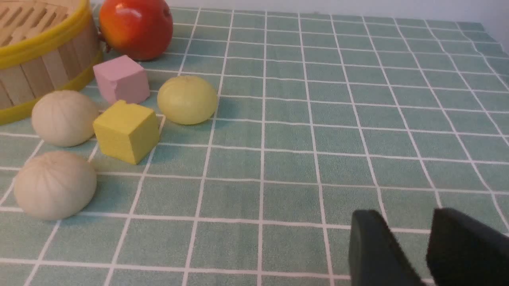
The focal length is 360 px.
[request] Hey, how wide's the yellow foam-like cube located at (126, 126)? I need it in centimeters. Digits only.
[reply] 5.4
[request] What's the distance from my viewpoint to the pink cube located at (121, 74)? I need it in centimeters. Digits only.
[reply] 33.7
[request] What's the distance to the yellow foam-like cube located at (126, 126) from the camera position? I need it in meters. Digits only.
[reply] 0.285
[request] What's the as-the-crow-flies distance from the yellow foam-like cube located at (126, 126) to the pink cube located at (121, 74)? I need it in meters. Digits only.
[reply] 0.077
